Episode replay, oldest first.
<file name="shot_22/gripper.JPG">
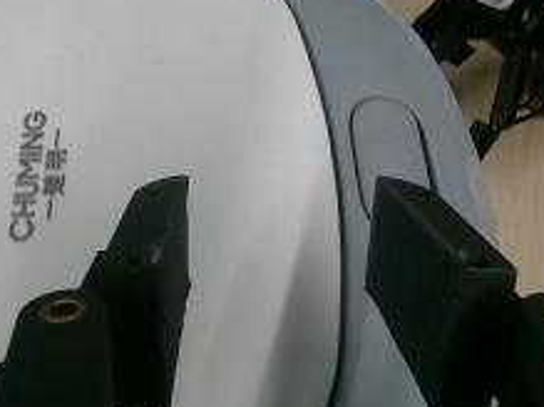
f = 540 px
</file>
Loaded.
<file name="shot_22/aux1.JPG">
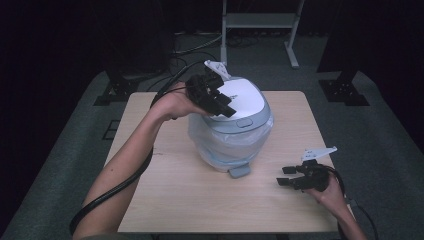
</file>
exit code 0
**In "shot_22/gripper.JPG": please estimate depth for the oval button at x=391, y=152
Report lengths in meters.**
0.148

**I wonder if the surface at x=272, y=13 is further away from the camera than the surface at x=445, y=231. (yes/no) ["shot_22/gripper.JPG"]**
yes

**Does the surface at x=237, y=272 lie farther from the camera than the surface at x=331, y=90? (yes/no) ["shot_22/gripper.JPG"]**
no

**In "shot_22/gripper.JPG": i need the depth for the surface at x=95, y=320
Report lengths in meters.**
0.062

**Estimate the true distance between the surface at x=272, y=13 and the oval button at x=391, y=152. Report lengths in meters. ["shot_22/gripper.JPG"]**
0.058

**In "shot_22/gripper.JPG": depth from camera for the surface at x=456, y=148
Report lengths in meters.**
0.154

